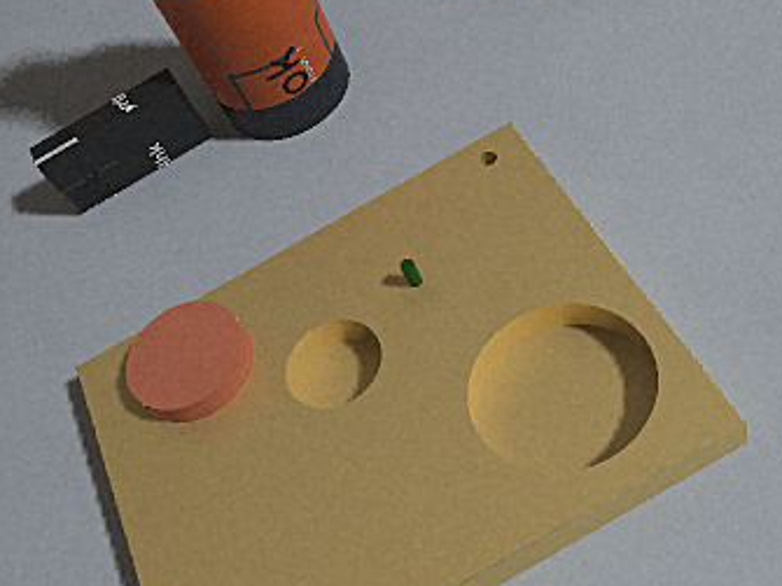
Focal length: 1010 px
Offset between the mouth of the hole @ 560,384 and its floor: 0.01 metres
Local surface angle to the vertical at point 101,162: 0°
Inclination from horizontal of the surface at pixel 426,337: 0°
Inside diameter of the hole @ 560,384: 0.05 metres
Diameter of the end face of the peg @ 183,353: 0.04 metres
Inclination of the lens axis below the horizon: 51°
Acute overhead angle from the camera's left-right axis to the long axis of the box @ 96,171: 26°
